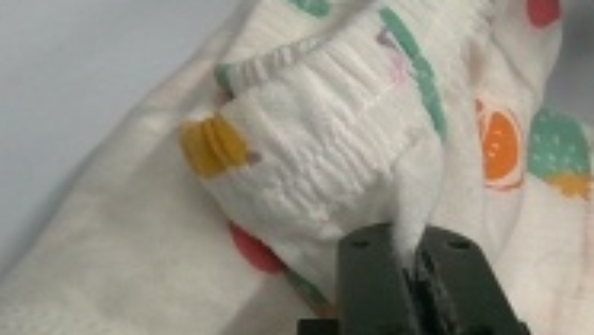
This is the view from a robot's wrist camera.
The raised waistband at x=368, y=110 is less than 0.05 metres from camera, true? No.
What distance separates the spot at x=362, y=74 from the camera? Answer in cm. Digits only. 10.6
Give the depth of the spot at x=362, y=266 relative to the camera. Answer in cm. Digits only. 9.1
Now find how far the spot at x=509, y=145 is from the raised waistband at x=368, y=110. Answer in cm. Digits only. 5.3
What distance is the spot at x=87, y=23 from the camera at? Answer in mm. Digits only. 191
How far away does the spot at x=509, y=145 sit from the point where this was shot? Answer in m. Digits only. 0.144
